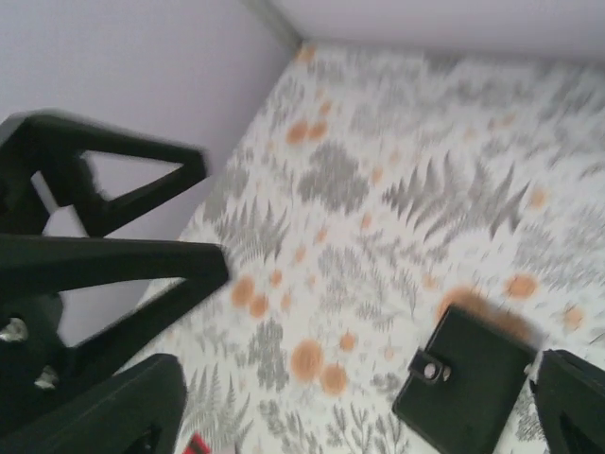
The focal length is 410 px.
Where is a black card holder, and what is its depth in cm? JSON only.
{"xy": [458, 396], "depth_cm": 31.4}
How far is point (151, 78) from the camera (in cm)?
58.8
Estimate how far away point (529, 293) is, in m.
0.33
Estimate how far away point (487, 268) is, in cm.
35.9
